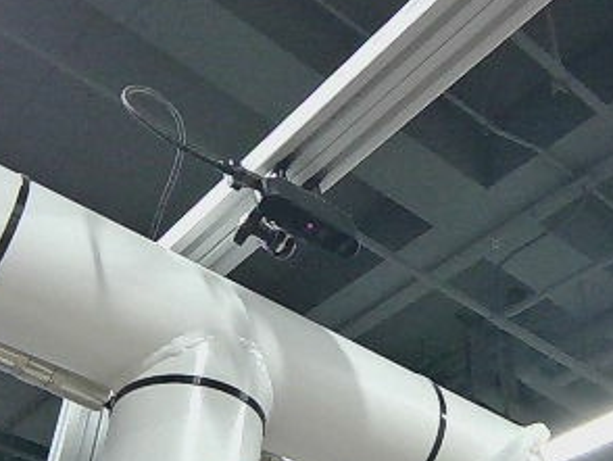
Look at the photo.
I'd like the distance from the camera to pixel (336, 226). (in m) ~0.684m
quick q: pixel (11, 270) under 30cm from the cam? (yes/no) no
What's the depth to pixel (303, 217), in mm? ~677mm
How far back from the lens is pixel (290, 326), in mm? ~813mm
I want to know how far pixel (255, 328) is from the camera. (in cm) ~78.2cm
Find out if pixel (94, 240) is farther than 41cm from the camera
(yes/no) yes
